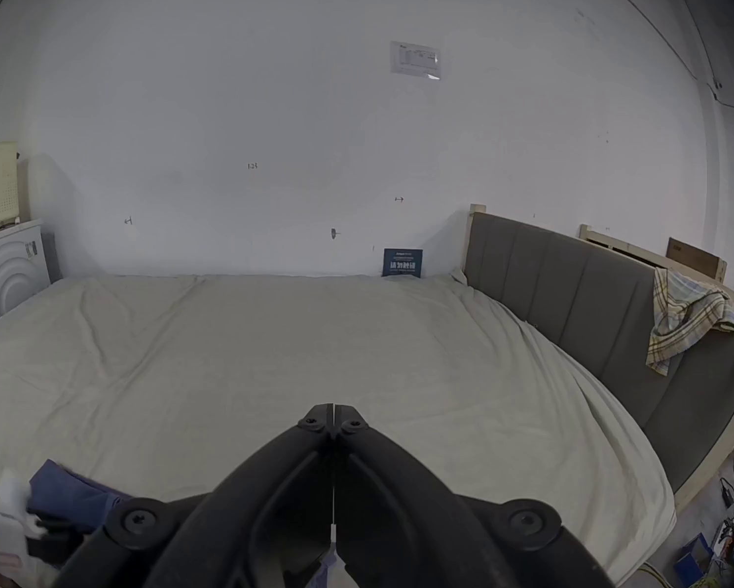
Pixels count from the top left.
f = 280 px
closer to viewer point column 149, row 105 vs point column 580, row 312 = point column 580, row 312
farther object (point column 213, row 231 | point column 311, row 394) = point column 213, row 231
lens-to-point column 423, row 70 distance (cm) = 94.8
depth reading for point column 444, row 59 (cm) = 93.6
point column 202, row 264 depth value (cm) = 109.3
